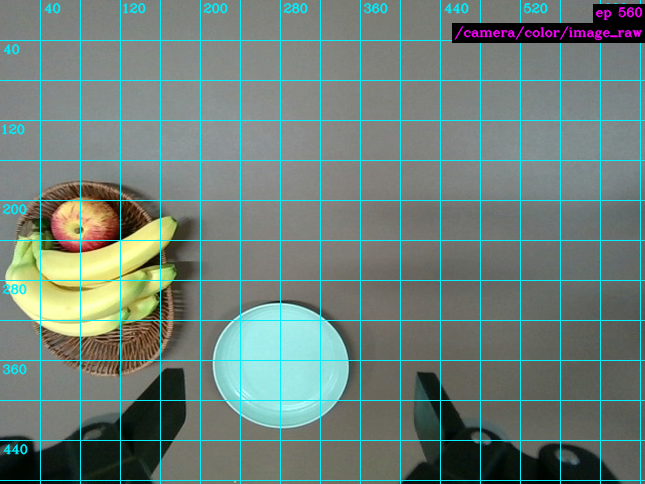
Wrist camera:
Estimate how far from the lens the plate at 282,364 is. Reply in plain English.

About 0.590 meters from the camera.

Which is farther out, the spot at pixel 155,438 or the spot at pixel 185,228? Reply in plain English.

the spot at pixel 185,228

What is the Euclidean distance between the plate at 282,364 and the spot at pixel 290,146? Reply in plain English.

The distance is about 0.320 meters.

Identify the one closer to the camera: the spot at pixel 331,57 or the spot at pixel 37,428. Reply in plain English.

Looks like the spot at pixel 331,57.

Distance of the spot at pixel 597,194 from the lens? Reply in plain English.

Roughly 0.548 meters.

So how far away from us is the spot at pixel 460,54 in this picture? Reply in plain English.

The depth is 0.512 meters.

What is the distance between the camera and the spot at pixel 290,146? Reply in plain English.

Looks like 0.534 meters.

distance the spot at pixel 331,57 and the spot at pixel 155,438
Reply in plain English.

I'd say 0.501 meters.

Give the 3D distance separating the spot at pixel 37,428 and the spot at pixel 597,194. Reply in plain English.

The distance is about 0.924 meters.

